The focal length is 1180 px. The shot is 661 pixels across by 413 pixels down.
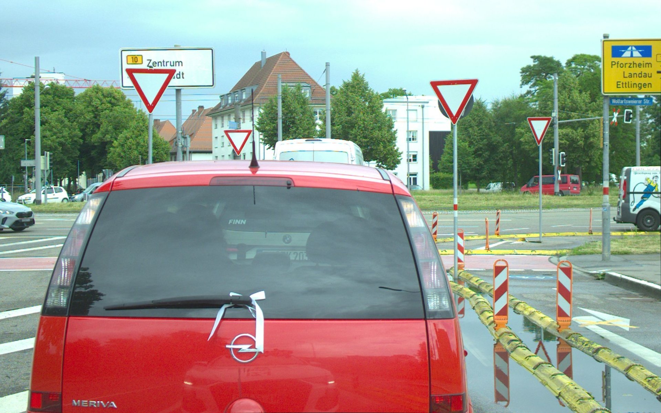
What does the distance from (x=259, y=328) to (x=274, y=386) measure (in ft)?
0.65

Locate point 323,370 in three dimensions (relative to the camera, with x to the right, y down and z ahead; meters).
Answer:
(-0.02, 0.56, 3.94)

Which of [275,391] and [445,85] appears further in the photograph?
[445,85]

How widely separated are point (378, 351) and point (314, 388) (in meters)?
0.25

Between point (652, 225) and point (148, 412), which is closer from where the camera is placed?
point (148, 412)

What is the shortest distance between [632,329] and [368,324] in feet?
30.7

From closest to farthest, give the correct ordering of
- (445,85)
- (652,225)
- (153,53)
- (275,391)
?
1. (275,391)
2. (445,85)
3. (153,53)
4. (652,225)

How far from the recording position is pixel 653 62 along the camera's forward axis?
23.2 m

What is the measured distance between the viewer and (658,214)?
3467 cm

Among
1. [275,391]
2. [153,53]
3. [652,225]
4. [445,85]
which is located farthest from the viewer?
[652,225]

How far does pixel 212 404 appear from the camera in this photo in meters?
3.91

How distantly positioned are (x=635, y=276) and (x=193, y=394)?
1585 centimetres

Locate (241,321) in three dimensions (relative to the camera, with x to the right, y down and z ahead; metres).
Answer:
(-0.29, 0.40, 3.93)

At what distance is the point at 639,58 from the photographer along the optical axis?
23214mm

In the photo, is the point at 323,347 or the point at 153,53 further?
the point at 153,53

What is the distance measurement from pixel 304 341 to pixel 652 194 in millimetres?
32258

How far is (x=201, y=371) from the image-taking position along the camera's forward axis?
3.88m

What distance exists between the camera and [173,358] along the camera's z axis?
12.9 ft

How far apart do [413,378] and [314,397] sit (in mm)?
345

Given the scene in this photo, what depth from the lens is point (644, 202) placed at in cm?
3475

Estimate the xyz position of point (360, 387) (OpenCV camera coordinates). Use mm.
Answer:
(108, 615, 3934)

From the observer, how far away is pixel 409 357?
396 centimetres

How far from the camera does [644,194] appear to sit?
114 ft
